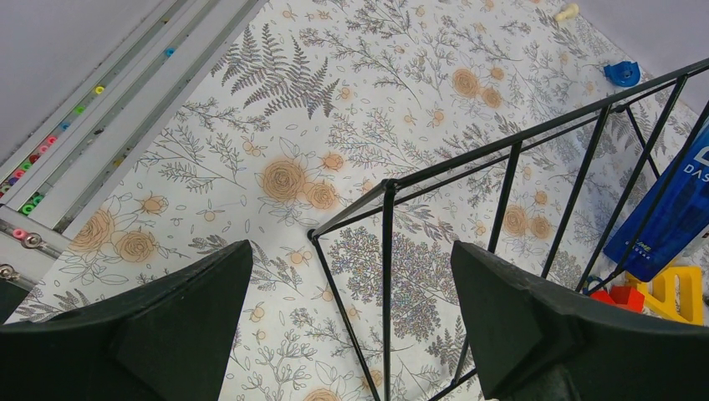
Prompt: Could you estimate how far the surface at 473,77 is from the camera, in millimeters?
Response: It's about 461 mm away.

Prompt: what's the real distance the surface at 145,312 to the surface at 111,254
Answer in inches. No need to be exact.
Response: They're about 11 in apart.

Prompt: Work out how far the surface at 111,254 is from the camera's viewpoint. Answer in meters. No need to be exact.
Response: Estimated at 0.30 m.

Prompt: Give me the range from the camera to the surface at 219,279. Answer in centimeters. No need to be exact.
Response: Looks like 12 cm.

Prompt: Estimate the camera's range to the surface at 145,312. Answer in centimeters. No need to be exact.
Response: Somewhere near 8 cm.

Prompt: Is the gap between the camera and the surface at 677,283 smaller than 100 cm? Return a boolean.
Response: true

